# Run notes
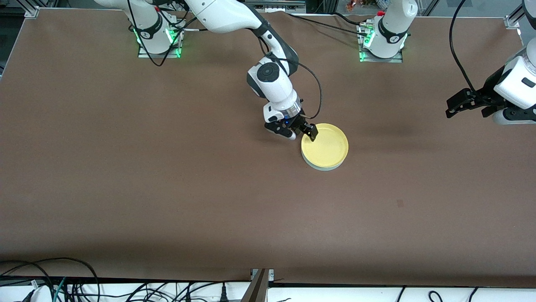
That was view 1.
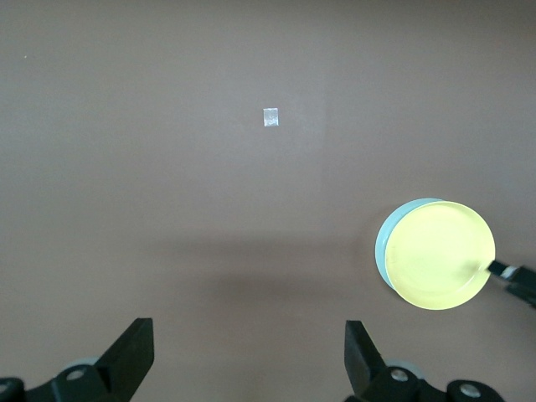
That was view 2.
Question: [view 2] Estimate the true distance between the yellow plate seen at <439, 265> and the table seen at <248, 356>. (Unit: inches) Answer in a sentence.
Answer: The segment joining the yellow plate seen at <439, 265> and the table seen at <248, 356> has a length of 14.9 in.

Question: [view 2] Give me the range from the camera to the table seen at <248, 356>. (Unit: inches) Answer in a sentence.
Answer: Seen from the camera, the table seen at <248, 356> lies at a depth of 23.5 in.

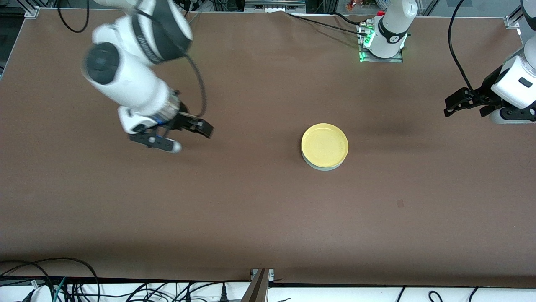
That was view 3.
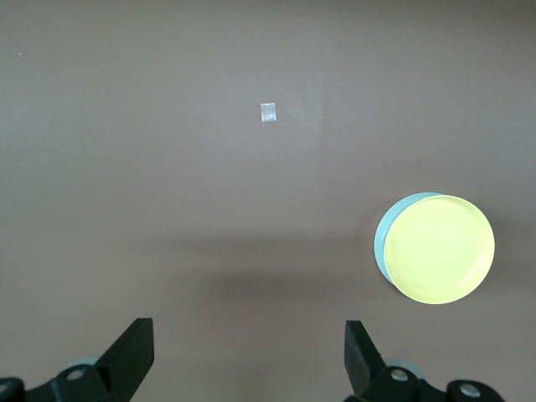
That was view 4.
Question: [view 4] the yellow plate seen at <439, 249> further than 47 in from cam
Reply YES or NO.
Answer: NO.

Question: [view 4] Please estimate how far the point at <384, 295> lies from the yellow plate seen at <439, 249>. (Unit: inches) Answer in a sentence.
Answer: Measured in 3D, the distance from the point at <384, 295> to the yellow plate seen at <439, 249> is 5.0 in.

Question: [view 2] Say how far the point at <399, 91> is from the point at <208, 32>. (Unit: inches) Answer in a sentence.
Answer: The distance of the point at <399, 91> from the point at <208, 32> is about 13.0 in.

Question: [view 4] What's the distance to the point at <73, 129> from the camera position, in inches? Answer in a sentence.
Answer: The camera sees the point at <73, 129> at a depth of 21.5 in.

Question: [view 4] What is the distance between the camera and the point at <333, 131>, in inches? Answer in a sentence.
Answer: The camera's distance to the point at <333, 131> comes out to 21.4 in.

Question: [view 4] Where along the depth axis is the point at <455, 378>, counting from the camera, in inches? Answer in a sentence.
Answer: The distance between the lens and the point at <455, 378> is 23.8 in.

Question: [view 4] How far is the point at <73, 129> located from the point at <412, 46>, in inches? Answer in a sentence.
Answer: The segment joining the point at <73, 129> and the point at <412, 46> has a length of 22.8 in.

